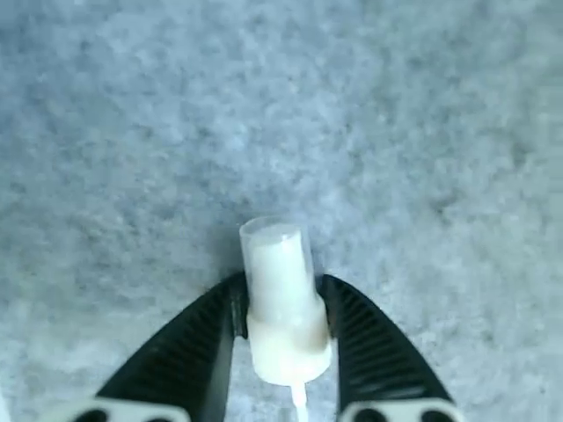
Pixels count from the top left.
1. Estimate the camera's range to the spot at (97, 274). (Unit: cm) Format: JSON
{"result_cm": 11.2}
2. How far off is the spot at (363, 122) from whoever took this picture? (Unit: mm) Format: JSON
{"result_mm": 107}
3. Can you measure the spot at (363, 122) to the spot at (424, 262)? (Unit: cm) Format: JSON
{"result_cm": 4.9}
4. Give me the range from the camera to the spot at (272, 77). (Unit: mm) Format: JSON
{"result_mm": 100}
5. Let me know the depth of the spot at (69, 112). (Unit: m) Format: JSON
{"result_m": 0.097}
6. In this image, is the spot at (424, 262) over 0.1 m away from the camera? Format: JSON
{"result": true}
